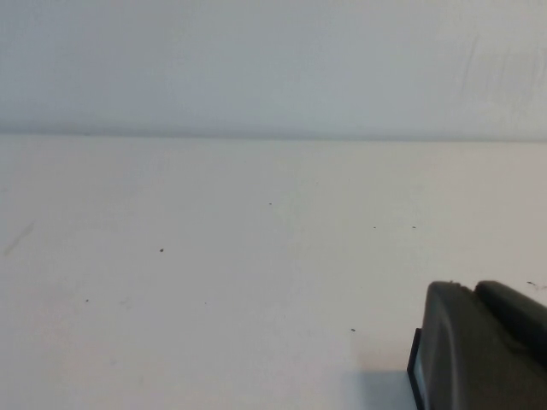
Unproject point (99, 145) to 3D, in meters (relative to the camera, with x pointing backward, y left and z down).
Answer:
(-0.758, 0.249, -0.097)

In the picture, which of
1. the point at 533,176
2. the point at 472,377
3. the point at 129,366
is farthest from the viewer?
the point at 533,176

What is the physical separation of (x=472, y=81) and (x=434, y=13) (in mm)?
116

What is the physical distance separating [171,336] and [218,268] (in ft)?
0.311

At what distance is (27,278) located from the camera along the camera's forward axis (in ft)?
1.531

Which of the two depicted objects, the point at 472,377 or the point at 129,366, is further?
the point at 129,366

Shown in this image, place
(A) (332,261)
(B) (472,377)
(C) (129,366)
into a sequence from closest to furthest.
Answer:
(B) (472,377) < (C) (129,366) < (A) (332,261)

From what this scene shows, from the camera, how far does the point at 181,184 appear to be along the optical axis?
2.109 feet

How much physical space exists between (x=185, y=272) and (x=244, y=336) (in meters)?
0.106

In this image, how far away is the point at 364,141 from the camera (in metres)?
0.776

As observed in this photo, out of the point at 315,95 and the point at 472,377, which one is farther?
the point at 315,95

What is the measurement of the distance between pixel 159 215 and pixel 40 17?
0.337m

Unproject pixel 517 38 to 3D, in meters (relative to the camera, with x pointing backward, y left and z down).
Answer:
(-0.701, -0.333, -0.235)

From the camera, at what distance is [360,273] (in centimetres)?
47.2

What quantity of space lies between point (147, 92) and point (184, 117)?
0.205 ft

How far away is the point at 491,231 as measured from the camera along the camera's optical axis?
21.16 inches

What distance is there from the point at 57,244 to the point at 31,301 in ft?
0.298

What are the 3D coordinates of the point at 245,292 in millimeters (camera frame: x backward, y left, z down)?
(-448, 21, 70)

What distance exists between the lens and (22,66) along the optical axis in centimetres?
72.2

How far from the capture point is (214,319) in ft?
1.370

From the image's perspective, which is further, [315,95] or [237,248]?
[315,95]

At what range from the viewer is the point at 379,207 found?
1.928 feet

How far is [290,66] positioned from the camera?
2.372 ft
